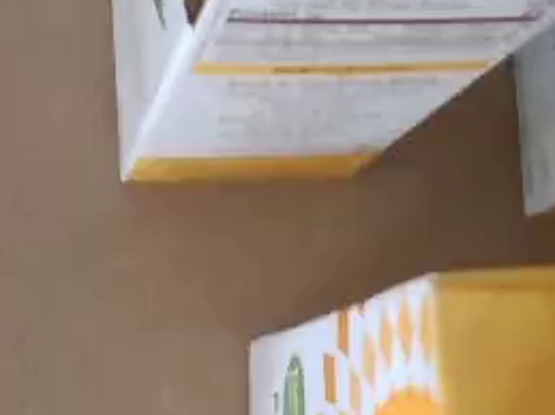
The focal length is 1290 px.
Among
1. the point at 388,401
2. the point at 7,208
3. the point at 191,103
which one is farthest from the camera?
the point at 7,208

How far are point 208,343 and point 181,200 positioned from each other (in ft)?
0.105

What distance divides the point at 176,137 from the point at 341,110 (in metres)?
0.033

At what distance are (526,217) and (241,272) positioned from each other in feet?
0.226

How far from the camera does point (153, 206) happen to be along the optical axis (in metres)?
0.284

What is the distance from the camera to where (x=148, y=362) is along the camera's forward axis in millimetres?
278

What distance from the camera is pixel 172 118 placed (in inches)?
8.78

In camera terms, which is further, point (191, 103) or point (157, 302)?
point (157, 302)

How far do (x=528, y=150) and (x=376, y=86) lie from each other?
0.310 feet

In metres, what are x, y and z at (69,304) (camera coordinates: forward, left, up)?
(0.277, 0.044, -0.021)

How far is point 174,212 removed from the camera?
0.284 meters

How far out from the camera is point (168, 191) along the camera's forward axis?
11.21 inches

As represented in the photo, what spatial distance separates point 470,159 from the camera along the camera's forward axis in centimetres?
30.0

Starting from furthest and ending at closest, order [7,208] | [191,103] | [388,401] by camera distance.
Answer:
[7,208], [191,103], [388,401]

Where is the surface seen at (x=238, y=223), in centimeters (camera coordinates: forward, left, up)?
(28.7, 0.9, -0.4)

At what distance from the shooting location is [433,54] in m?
0.193

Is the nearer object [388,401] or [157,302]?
[388,401]

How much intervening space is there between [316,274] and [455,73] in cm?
9.3

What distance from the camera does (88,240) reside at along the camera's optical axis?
0.279 m

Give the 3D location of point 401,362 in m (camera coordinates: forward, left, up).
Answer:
(0.166, -0.016, -0.020)

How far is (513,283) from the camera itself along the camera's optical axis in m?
0.154

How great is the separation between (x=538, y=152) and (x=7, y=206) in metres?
0.118
